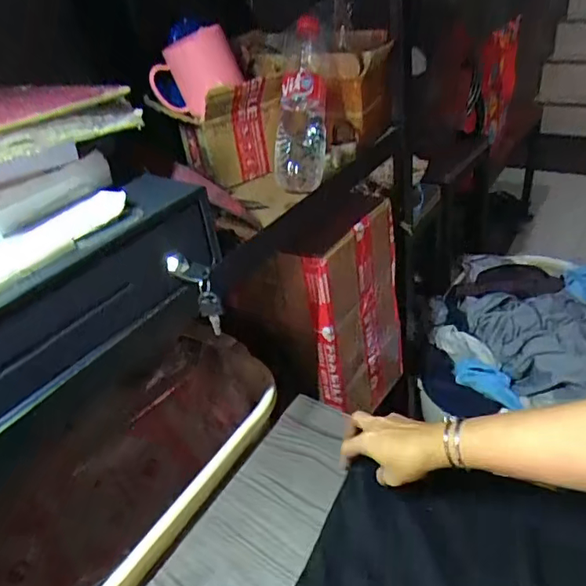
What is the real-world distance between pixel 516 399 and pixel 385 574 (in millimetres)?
633

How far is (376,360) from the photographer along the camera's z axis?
0.899 m

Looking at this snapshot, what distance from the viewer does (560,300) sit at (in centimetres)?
115.0

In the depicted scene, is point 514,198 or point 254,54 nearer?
point 254,54

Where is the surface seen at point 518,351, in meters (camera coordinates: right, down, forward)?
(0.485, 0.126, 1.085)

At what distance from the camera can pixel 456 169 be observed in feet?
4.157

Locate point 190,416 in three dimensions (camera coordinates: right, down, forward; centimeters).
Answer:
(-15.1, 18.3, 74.9)

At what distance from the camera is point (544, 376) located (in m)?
1.012

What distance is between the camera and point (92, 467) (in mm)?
735

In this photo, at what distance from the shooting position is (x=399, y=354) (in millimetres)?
1000

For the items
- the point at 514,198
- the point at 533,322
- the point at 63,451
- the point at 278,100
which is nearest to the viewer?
the point at 278,100

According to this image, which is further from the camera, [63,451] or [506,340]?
[506,340]

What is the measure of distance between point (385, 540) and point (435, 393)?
0.569 m

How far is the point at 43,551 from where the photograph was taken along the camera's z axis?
0.687 meters

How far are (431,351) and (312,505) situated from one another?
2.140 ft

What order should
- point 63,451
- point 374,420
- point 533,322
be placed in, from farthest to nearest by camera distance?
point 533,322
point 63,451
point 374,420

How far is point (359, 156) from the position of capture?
0.711 meters

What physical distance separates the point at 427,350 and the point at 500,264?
1.262 ft

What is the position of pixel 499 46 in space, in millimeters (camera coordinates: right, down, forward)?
(633, -756, 1552)

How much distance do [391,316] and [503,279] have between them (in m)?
0.456

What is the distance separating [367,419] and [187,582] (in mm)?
263

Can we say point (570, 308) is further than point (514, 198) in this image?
No

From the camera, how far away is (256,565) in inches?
21.63
